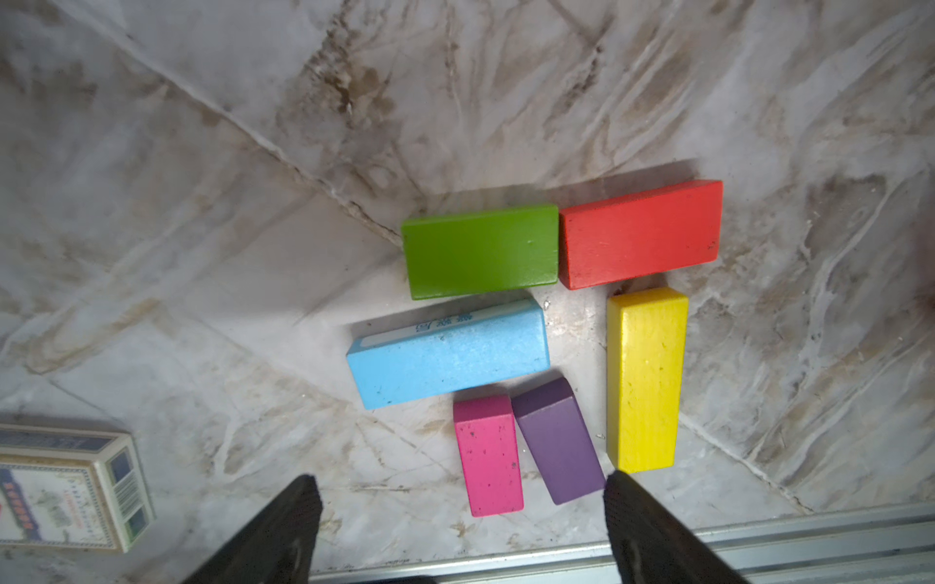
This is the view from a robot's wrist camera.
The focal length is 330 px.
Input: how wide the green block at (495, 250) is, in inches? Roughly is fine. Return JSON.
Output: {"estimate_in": 1}
